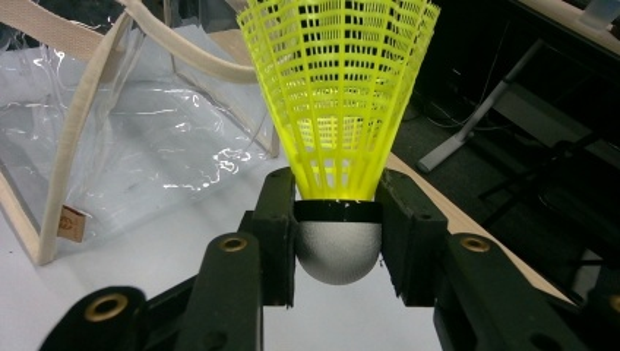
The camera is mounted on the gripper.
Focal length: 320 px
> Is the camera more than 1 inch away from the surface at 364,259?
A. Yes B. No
A. Yes
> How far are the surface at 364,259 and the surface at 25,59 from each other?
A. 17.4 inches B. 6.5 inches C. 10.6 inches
A. 17.4 inches
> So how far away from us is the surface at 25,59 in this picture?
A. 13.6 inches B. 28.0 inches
A. 13.6 inches
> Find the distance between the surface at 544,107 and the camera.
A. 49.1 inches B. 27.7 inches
A. 49.1 inches
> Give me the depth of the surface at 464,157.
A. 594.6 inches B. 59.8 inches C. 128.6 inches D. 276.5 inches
B. 59.8 inches
